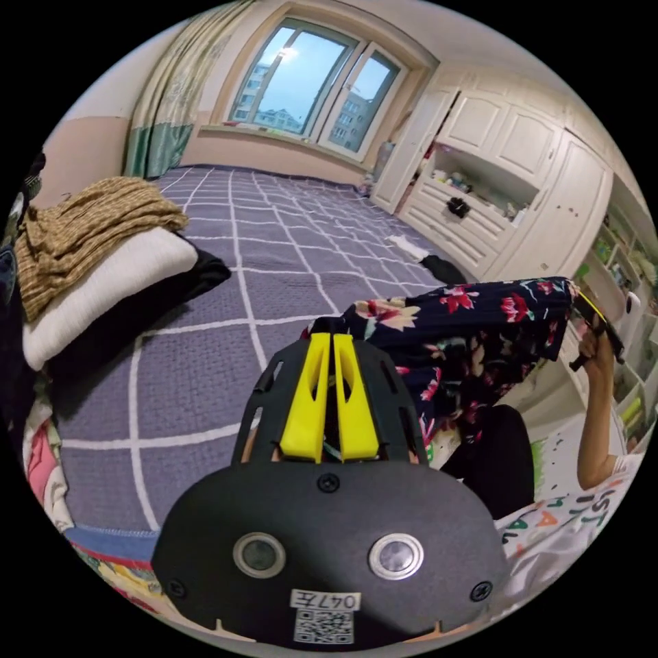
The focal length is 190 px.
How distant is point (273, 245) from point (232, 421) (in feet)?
1.46

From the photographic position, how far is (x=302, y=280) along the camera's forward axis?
0.42 meters

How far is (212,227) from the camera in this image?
434 mm

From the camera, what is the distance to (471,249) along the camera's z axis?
3.519ft

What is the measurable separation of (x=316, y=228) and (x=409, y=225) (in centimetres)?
112.1

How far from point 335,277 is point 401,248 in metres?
0.66

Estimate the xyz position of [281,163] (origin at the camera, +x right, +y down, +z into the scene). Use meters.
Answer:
(-0.423, -1.424, 1.206)

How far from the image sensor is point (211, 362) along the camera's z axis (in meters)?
0.22

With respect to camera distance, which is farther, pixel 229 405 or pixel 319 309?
pixel 319 309

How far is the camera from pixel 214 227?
0.43 metres

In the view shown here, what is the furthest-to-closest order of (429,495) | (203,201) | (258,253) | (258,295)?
(203,201) > (258,253) > (258,295) > (429,495)

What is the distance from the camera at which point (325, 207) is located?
101.0cm

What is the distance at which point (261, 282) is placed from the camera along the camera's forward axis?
1.180ft

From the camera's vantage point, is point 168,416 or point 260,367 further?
point 260,367

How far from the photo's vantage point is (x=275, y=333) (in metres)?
0.29

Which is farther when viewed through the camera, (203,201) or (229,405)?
(203,201)

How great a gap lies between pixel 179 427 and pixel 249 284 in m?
0.27

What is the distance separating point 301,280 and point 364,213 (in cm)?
121.3

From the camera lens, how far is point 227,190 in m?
0.72

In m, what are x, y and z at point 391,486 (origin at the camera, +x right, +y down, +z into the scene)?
(0.017, 0.045, 0.045)

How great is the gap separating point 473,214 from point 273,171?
5.253 ft

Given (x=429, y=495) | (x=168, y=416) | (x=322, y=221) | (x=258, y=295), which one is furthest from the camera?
(x=322, y=221)

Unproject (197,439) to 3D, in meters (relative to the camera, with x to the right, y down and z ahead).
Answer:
(-0.141, 0.111, 0.156)
